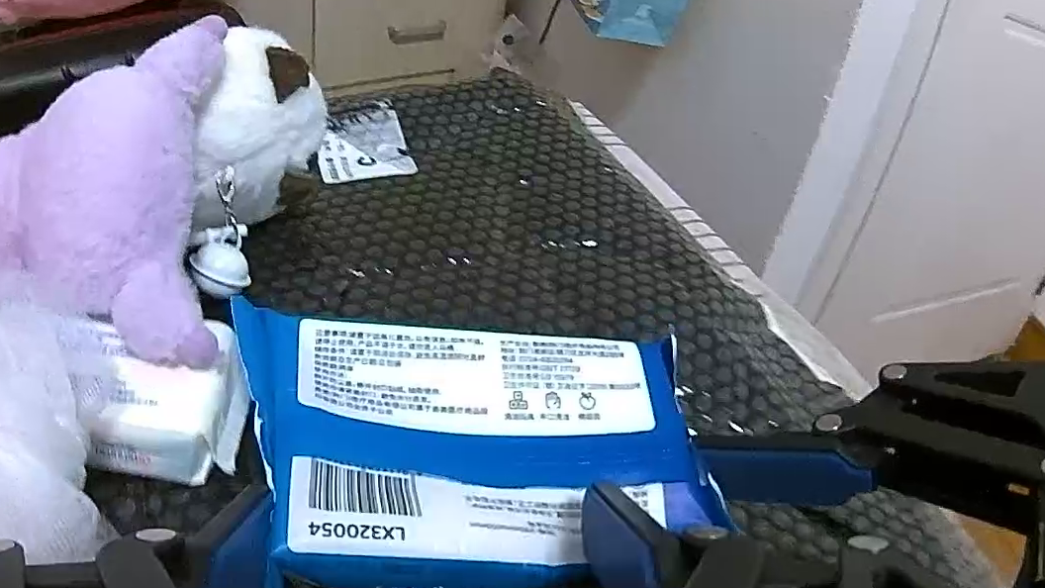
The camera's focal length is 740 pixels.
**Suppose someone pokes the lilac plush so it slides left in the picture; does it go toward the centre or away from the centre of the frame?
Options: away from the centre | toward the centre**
away from the centre

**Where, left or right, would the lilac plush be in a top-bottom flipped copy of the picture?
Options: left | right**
left

